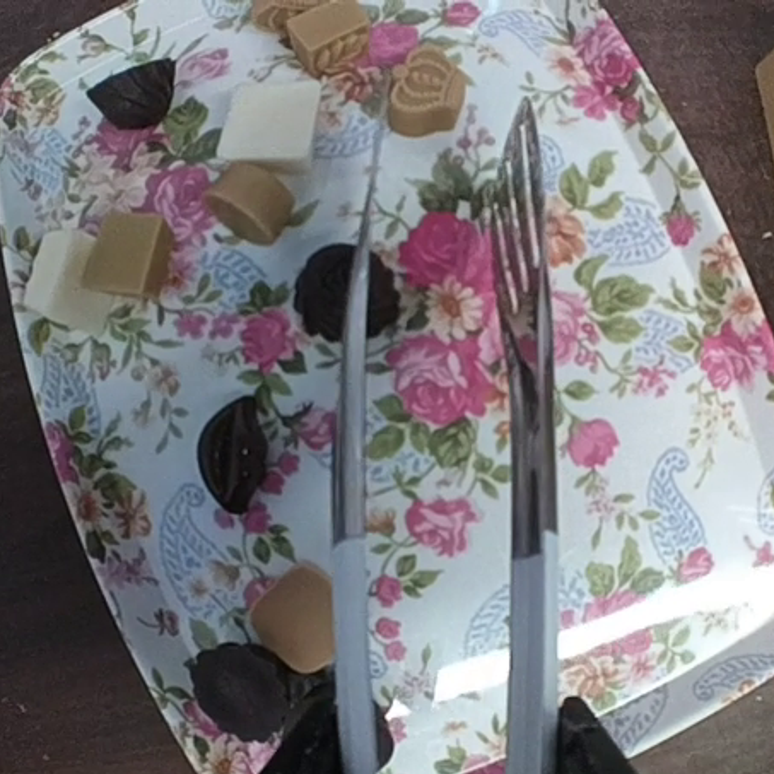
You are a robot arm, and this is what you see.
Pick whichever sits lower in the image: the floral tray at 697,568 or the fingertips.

The fingertips are lower in the image.

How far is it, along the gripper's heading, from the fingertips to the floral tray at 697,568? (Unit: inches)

Close to 2.8 inches.

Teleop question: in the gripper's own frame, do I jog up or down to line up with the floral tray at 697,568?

To aim directly at the floral tray at 697,568, the end effector must shift, in its own frame, down.

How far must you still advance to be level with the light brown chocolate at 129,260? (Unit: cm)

8.2 centimeters from the fingertips.

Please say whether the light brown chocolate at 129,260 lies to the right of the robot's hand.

No.

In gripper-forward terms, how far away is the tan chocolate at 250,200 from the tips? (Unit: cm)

Roughly 8.9 centimeters ahead of the tips.

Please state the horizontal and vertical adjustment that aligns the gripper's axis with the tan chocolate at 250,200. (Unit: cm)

To center the tan chocolate at 250,200 on the tool axis, the gripper moves 5.4 centimeters to the left and 8.4 centimeters up.

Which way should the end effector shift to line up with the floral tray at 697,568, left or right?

My answer: right.

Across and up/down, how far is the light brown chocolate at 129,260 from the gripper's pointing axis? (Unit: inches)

To center the light brown chocolate at 129,260 on the tool axis, the gripper moves 3.5 inches to the left and 2.8 inches up.

